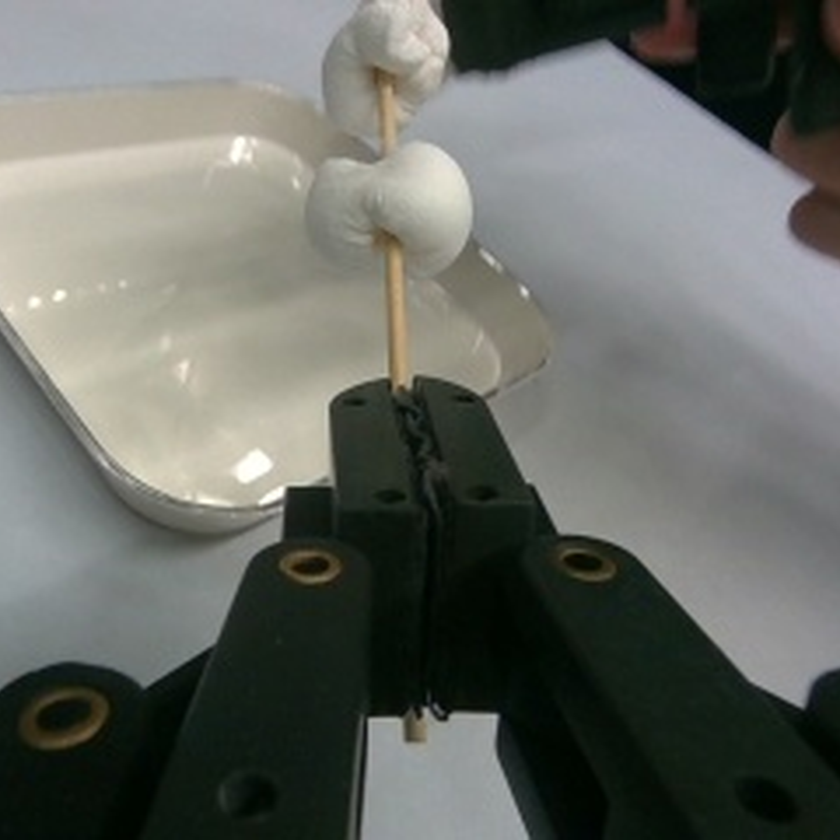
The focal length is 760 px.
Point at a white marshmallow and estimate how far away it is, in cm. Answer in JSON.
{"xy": [404, 197], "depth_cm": 12.6}
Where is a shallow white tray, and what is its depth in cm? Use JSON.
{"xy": [110, 201], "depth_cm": 22.7}
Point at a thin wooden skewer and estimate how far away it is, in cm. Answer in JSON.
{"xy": [383, 78], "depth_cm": 12.0}
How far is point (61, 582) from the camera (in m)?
0.149
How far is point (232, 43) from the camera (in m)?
0.327
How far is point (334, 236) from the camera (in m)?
0.142
